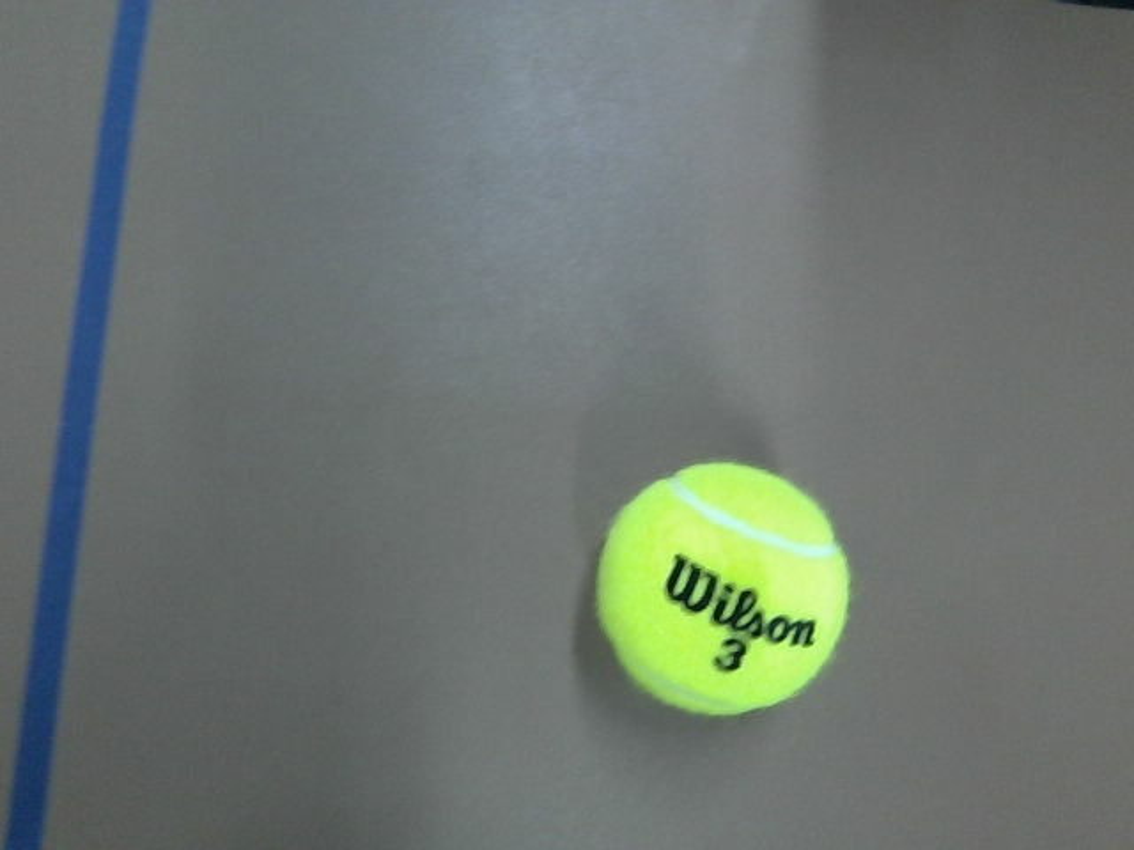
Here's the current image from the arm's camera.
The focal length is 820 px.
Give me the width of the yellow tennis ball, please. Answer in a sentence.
The yellow tennis ball is approximately 6.8 centimetres in width.
